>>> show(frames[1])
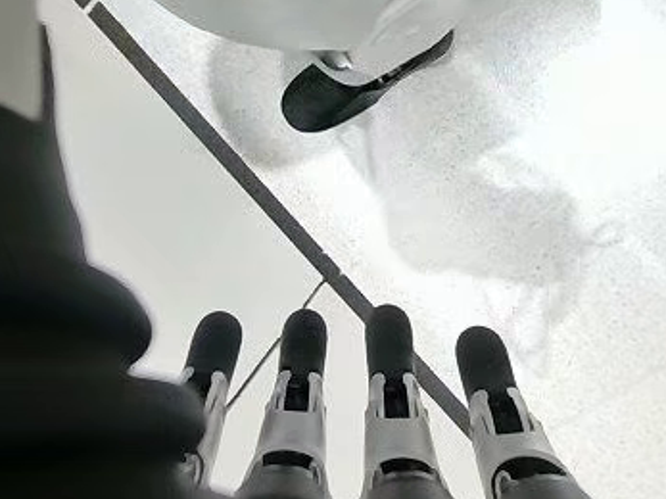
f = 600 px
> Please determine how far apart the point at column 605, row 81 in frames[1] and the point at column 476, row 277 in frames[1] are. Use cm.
23.2 centimeters
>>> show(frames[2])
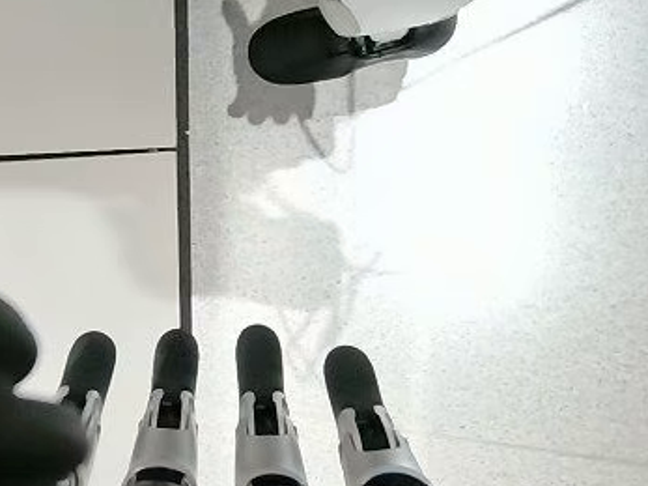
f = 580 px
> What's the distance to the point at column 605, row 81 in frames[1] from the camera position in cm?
57.6 centimeters
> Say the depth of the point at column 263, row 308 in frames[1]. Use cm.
49.3 centimeters
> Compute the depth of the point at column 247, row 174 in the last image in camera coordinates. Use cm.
64.3 centimeters
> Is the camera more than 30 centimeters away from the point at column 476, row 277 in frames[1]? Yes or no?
yes
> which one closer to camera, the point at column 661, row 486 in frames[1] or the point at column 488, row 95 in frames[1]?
the point at column 488, row 95 in frames[1]
